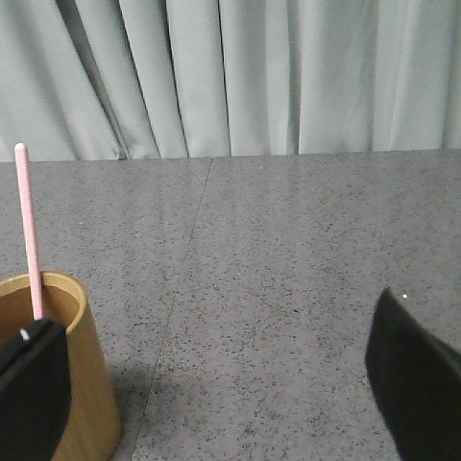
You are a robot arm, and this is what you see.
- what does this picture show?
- a thin pink stick stands in a tan cup on a speckled grey surface, with pale curtains behind and dark gripper fingers at the bottom edges.
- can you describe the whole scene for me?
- a speckled grey surface fills most of the view, with a pale pleated curtain hanging along the back. on the left there's a tan cup with a slim pink stick poking out of it. two dark, blurry gripper fingers come in from the lower corners.
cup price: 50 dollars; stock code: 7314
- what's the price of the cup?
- 50 dollars
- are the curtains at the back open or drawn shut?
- drawn shut
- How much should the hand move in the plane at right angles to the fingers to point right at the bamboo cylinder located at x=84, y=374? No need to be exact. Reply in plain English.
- Needs 8 cm to the left and 13 cm down to point at the bamboo cylinder located at x=84, y=374.
